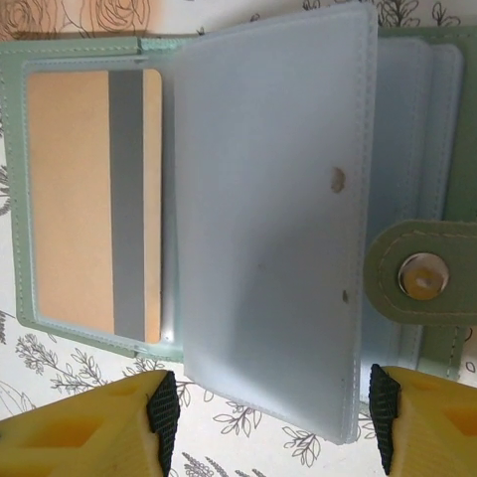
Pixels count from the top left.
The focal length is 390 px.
With the camera as the reference point, is the thin credit card @ <94, 134> farther or closer than the card holder @ <313, 143>?
=> farther
Which is it in the photo: is the card holder @ <313, 143> to the left or to the right of the thin credit card @ <94, 134>?
=> right
